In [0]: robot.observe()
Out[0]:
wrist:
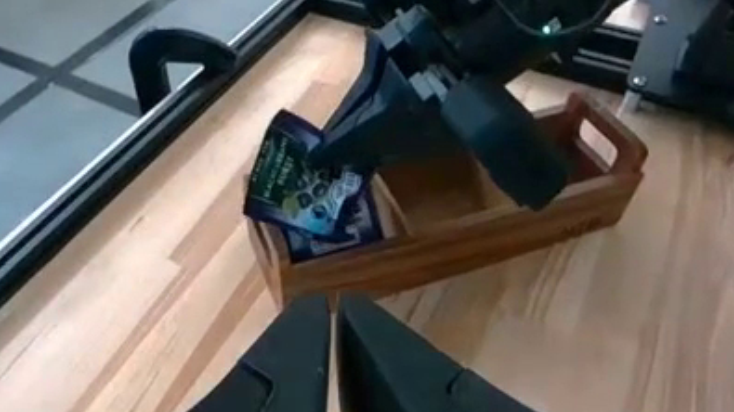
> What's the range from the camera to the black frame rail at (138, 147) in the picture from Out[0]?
17.6 in.
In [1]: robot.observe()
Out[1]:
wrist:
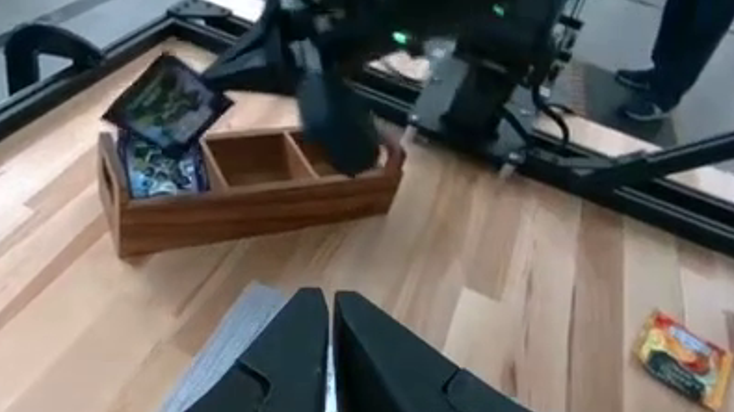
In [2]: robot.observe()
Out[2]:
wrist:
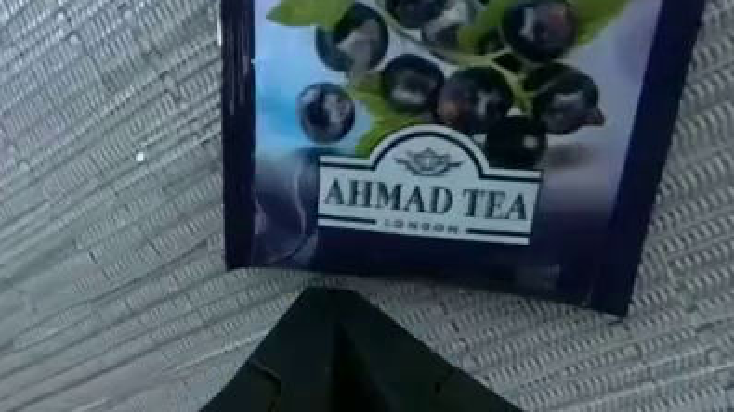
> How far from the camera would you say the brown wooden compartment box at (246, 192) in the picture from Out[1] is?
18.1 in.
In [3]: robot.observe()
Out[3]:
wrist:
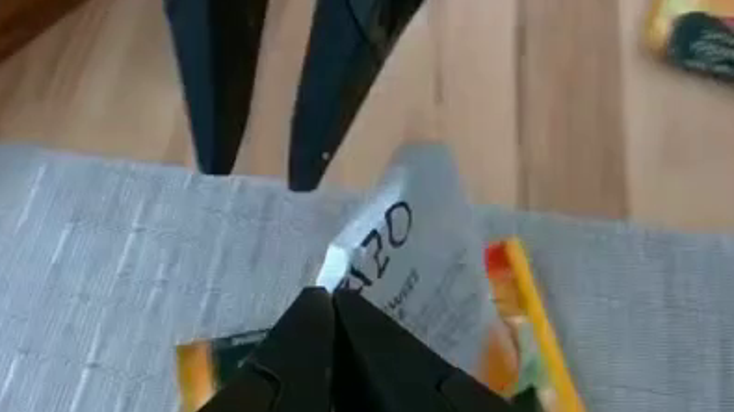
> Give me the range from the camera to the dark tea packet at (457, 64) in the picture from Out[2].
3.3 in.
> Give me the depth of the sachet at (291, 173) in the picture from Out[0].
13.5 in.
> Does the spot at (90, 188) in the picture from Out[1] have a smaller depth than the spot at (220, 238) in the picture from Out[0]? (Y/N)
N.
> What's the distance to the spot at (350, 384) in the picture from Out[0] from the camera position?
3.6 in.
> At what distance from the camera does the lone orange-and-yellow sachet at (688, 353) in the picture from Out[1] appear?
20.4 in.
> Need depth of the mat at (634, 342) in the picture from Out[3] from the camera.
8.7 in.
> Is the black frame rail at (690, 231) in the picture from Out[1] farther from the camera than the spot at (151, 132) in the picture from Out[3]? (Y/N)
Y.
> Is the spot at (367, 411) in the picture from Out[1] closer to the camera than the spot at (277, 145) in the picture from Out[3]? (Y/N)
Y.
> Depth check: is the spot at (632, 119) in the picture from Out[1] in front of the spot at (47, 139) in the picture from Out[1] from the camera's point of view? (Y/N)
N.
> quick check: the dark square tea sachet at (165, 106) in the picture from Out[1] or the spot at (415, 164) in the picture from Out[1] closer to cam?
The dark square tea sachet at (165, 106) in the picture from Out[1].
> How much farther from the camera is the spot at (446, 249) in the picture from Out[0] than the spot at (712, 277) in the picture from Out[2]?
11.1 in.
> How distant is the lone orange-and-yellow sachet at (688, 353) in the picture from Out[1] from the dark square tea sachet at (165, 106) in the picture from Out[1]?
17.8 in.
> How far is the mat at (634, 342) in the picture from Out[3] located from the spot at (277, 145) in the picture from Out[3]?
6.0 in.
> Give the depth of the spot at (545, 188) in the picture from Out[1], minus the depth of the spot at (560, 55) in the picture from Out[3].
15.4 in.
